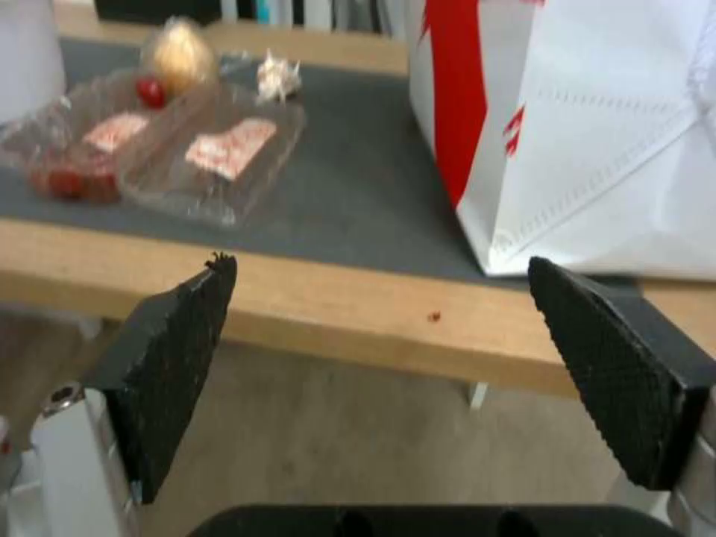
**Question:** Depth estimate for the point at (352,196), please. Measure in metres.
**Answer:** approx. 0.336 metres

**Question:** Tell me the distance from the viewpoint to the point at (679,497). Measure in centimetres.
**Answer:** approx. 7.5 centimetres

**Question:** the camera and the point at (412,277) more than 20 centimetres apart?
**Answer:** yes

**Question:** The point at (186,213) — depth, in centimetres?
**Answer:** approx. 29.9 centimetres

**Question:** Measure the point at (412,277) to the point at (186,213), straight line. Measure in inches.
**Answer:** approx. 7.4 inches

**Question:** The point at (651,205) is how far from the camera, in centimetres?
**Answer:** approx. 25.6 centimetres

